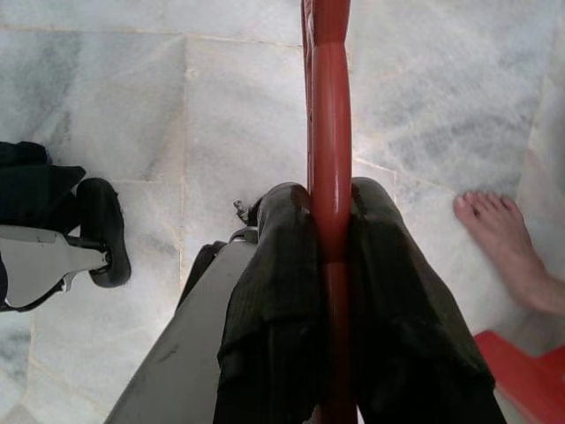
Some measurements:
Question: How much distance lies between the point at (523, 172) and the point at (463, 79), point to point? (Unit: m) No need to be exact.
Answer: 0.19 m

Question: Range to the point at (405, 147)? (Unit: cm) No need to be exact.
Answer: 61 cm

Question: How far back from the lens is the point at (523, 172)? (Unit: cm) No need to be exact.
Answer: 62 cm

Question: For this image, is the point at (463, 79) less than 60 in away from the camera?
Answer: yes

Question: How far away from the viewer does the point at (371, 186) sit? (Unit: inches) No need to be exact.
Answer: 3 in

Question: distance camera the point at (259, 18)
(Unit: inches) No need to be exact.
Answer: 23 in

